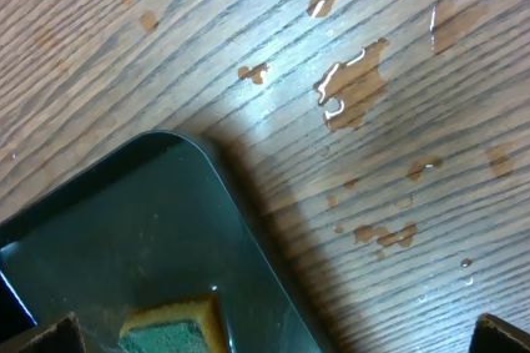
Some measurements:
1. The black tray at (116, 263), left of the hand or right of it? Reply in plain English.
Relative to the end effector, the black tray at (116, 263) falls on the left.
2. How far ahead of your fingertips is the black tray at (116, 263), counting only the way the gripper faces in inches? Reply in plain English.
To be level with the black tray at (116, 263), the gripper must still advance 5.0 inches.
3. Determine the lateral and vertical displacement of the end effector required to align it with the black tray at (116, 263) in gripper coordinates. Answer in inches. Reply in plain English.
The alignment correction needed for the black tray at (116, 263) in the end effector's frame is 3.7 inches to the left and 2.8 inches down.
